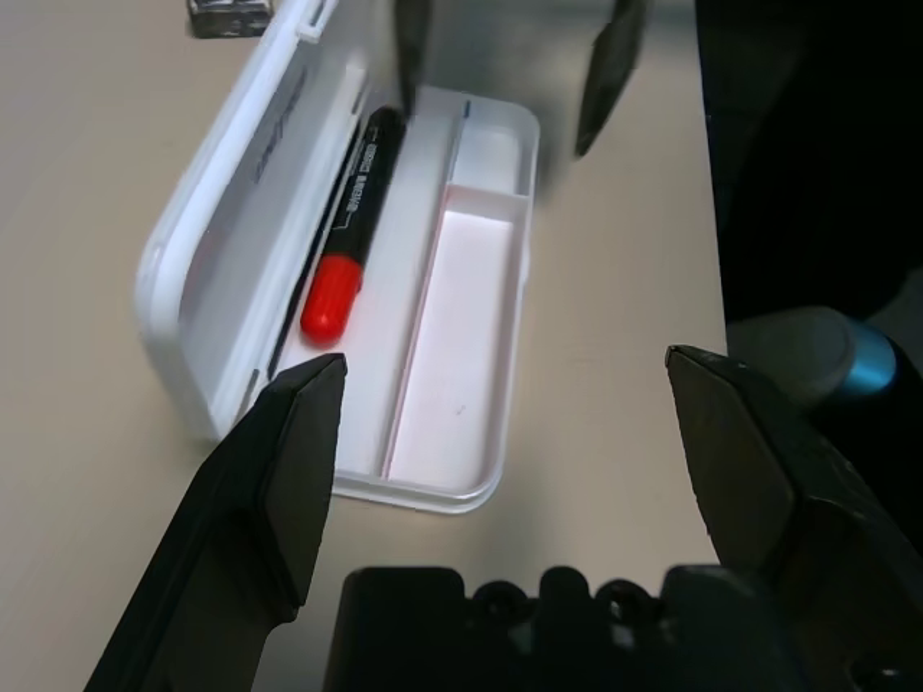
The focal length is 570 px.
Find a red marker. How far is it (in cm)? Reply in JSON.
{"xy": [338, 280], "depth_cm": 21.2}
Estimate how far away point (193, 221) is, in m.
0.117
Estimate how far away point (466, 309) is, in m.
0.230
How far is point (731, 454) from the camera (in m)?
0.095
